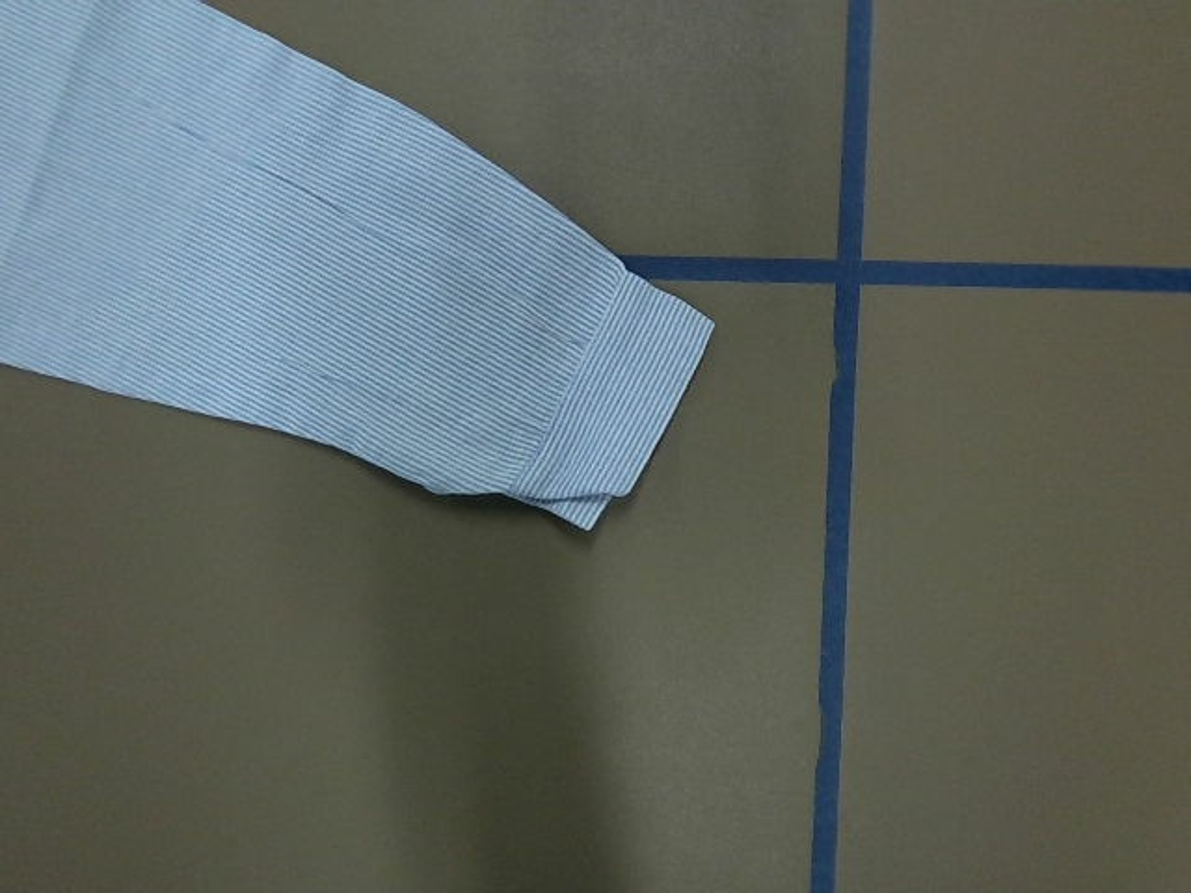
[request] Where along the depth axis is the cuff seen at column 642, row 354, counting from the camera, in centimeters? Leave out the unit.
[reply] 35.7
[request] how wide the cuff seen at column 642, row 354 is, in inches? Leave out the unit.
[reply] 1.7
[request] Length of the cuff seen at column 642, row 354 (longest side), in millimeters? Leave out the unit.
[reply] 102
